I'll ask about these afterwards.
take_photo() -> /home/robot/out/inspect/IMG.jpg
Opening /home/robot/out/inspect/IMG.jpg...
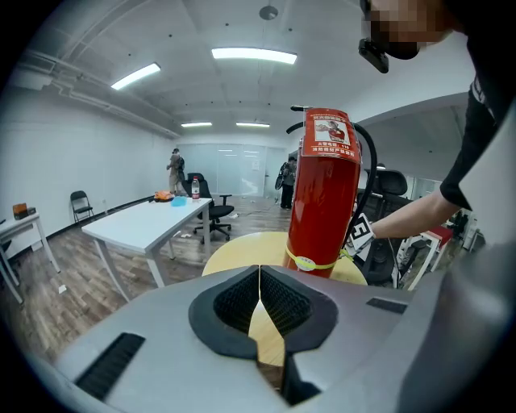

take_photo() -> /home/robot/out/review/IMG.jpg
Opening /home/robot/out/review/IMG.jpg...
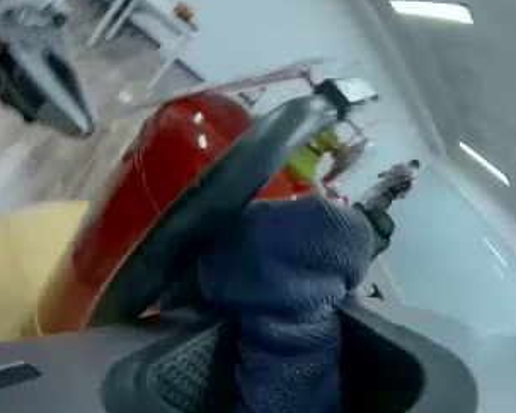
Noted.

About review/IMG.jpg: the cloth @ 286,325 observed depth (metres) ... 0.08
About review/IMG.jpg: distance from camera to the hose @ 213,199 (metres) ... 0.08
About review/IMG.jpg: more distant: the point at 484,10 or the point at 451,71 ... point at 451,71
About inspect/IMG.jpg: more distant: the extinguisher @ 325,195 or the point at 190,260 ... point at 190,260
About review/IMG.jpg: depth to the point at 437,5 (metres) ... 1.78
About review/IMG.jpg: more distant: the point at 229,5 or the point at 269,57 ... point at 269,57
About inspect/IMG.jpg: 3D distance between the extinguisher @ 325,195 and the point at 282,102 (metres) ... 5.14
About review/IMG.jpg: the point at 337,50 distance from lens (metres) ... 3.88
